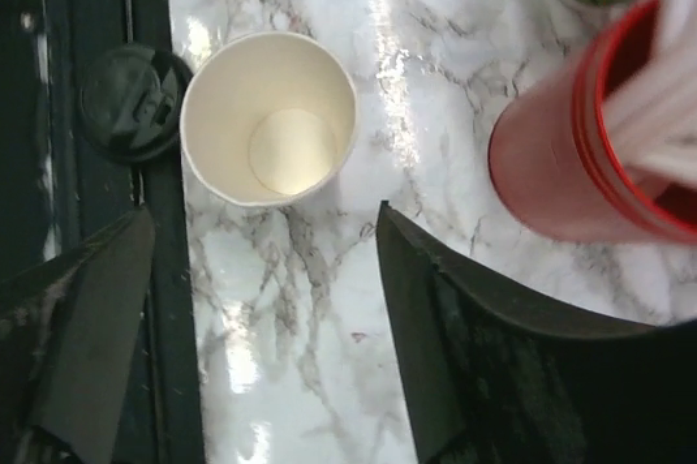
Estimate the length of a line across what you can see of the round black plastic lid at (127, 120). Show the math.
Physical size: about 8.6 cm
Endpoints: (119, 162), (143, 46)
Size in pixels = sqrt((143 - 119)^2 + (162 - 46)^2) = 118 px
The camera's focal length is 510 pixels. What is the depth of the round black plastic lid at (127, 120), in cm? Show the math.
Distance from the camera = focal length * physical size / size in pixels = 510 * 8.6 / 118 = 37.2 cm
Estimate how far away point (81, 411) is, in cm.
10.0
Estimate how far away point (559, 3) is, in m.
0.35
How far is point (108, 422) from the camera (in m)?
0.12
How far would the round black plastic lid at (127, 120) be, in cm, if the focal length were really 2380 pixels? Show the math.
Distance from the camera = focal length * physical size / size in pixels = 2380 * 8.6 / 118 = 173.5 cm
